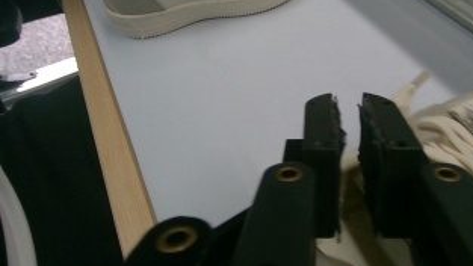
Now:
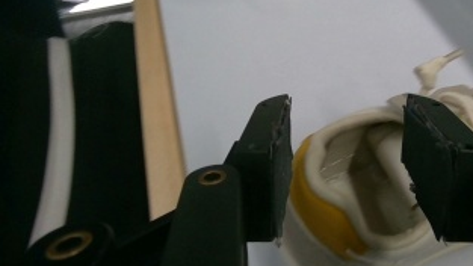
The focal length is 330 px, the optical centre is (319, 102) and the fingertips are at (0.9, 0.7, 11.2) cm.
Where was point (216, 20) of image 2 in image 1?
[172, 81]
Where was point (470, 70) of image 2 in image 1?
[440, 86]
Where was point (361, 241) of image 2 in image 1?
out of view
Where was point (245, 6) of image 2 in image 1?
[200, 61]
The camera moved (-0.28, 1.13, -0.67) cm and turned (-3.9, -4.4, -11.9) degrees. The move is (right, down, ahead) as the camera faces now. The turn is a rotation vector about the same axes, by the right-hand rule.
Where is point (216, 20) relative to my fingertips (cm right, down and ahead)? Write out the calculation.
Same point in image 1: (172, 81)
Lens distortion: small
Corrected for the turn = (172, 81) rotated by (3.9, 4.4, 11.9) degrees = (210, 33)
Shift in y = 33 - 20 = 13 px
Pixels from centre = 33 - 102 = -69 px
Depth = (focal length · move down - pixels from centre · move ahead) / shift = (330 · 1.13 - (-69) · (-0.67)) / 13 = (372.9 - 46.23) / 13 = 326.67 / 13 = 25.1 cm
Right of the camera = (x - centre x) · depth / focal length = (216 - 319) · 25.1 / 330 = -7.8 cm
Down from the camera = (y - centre y) · depth / focal length = (20 - 102) · 25.1 / 330 = -6.2 cm
From the fingertips = (right, down, depth) - fingertips = (-7.8, -6.2, 25.1) - (0.9, 0.7, 11.2) = (-8.7, -6.9, 13.9) cm
Is that point where the fingertips would close? no
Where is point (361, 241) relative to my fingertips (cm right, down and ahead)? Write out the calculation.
Same point in image 1: out of view, so can't triangulate
Depth ≈ 11.0 cm
Right of the camera = (x - centre x) · depth / focal length = (361 - 319) · 11.0 / 330 = 1.4 cm
Down from the camera = (y - centre y) · depth / focal length = (241 - 102) · 11.0 / 330 = 4.6 cm
From the fingertips = (right, down, depth) - fingertips = (1.4, 4.6, 11.0) - (0.9, 0.7, 11.2) = (0.5, 3.9, -0.2) cm
Is that point where the fingertips would close? no
